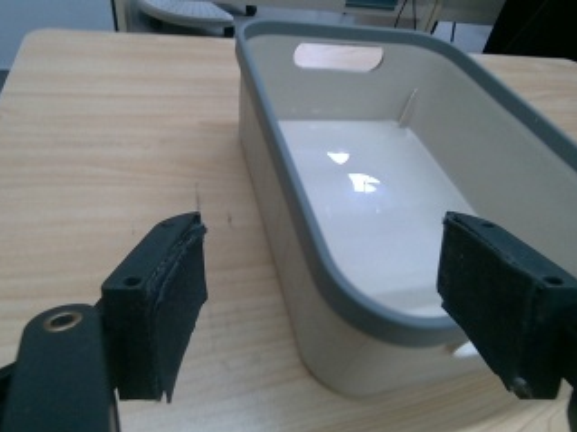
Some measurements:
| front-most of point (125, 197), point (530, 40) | Point (125, 197) |
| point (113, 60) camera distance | 399 mm |
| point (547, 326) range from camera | 69 mm |
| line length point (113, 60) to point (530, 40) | 1363 mm |
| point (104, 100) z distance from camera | 347 mm |
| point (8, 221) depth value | 239 mm |
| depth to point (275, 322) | 224 mm |
